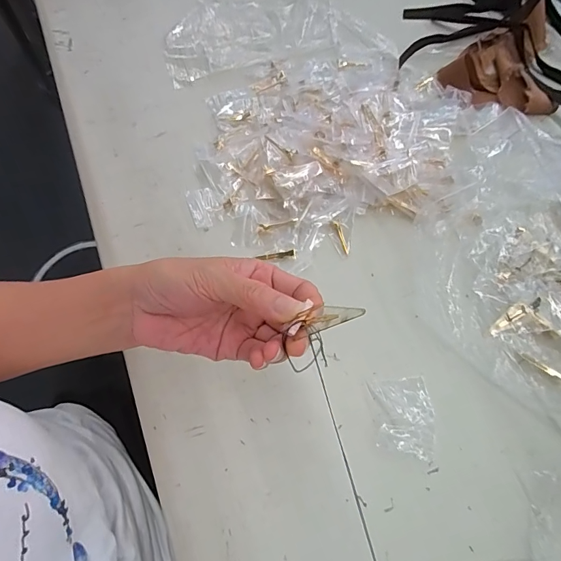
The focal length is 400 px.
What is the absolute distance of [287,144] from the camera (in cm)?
43.5

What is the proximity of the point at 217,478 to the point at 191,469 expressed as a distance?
0.023 meters

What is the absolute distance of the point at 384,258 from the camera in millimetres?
405

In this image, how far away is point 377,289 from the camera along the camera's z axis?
0.391 metres

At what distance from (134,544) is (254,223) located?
318 millimetres

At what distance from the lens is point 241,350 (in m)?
0.276

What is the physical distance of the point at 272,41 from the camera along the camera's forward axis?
1.837 feet

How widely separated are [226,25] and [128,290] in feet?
1.543

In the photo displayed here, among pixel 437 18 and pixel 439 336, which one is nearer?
pixel 439 336

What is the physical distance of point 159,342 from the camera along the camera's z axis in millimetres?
269

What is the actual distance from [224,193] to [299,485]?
0.990ft

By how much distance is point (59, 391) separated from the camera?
487mm

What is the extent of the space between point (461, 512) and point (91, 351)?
12.23 inches

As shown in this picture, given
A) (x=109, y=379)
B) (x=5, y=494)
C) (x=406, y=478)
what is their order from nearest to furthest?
(x=5, y=494)
(x=406, y=478)
(x=109, y=379)

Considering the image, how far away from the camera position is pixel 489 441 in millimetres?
324

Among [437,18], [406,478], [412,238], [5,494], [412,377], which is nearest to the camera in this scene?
[5,494]

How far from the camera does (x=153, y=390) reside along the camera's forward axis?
13.75 inches

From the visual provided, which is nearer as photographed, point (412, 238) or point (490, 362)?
point (490, 362)

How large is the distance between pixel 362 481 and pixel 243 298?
19.4 cm

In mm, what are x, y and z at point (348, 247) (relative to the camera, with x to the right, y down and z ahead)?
(70, -34, 409)

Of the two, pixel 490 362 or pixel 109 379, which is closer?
pixel 490 362

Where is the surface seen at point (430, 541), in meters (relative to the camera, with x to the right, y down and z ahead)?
(0.114, 0.198, 0.292)

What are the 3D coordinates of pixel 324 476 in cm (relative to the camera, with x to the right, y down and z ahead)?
(3.5, 15.9, 31.3)
